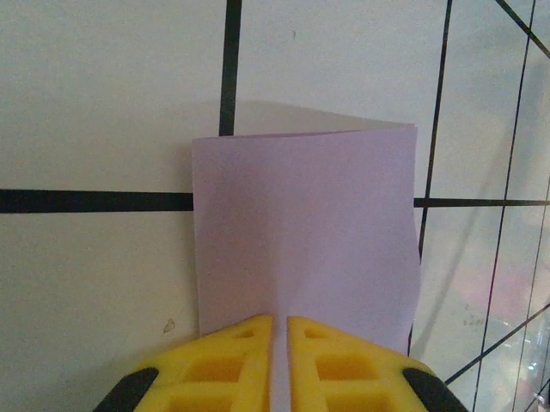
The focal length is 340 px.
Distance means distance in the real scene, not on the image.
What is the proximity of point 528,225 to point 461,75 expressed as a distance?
16.1cm

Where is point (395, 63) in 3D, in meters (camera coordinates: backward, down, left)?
(-0.118, -0.051, -0.043)

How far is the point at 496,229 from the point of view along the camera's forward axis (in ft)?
0.672

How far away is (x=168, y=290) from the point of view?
7.5cm

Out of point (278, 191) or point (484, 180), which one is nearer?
point (278, 191)

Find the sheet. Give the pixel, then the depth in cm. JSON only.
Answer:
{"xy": [305, 223], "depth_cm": 9.7}

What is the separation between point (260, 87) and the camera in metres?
0.083

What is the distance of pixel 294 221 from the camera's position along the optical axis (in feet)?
0.307

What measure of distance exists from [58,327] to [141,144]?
3.7cm

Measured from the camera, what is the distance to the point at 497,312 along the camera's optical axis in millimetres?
228

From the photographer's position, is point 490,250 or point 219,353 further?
point 490,250

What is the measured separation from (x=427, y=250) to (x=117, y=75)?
13.8 centimetres

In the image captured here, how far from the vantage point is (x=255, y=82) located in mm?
82

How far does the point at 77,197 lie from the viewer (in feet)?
0.201

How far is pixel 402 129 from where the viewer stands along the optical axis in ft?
0.400

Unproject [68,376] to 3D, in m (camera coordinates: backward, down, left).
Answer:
(-0.064, 0.032, 0.039)

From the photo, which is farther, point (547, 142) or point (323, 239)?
point (547, 142)

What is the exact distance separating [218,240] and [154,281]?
1.7 centimetres
